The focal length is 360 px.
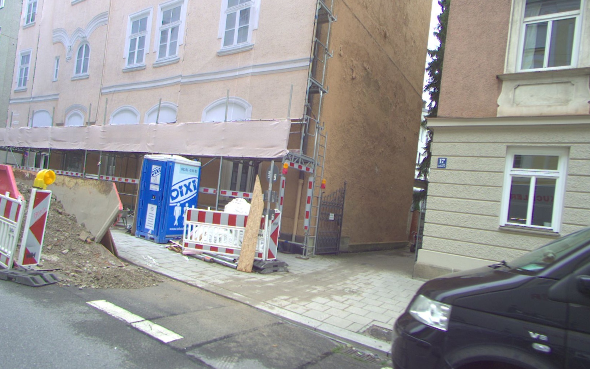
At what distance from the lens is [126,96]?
14.0 metres

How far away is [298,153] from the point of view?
956 cm

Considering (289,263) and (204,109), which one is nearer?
(289,263)

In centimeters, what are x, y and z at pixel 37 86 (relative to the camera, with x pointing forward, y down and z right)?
(1837, -490, -1337)

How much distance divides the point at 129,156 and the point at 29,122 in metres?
8.82

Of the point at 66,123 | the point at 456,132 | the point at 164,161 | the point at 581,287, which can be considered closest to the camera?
the point at 581,287

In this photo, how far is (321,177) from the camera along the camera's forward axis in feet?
35.3

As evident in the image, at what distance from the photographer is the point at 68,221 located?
703cm

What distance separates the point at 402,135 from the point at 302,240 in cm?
904

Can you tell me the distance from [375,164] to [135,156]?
1033 centimetres

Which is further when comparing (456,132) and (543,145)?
(456,132)

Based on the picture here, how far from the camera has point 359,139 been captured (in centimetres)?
1313

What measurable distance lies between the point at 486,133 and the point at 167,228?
8.14m

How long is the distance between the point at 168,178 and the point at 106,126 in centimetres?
572

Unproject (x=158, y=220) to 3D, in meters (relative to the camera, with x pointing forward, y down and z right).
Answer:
(9.29, 0.91, -3.59)

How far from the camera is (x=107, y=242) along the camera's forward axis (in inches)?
289

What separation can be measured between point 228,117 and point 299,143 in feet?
7.45

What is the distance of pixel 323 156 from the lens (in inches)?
423

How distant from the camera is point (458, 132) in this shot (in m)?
8.75

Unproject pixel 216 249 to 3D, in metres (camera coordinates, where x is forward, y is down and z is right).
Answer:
(8.06, 1.44, -1.80)

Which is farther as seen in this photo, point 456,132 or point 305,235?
point 305,235

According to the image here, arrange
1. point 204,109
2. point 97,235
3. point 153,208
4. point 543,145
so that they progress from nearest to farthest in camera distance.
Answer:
point 97,235 → point 543,145 → point 153,208 → point 204,109

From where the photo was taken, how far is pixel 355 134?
501 inches
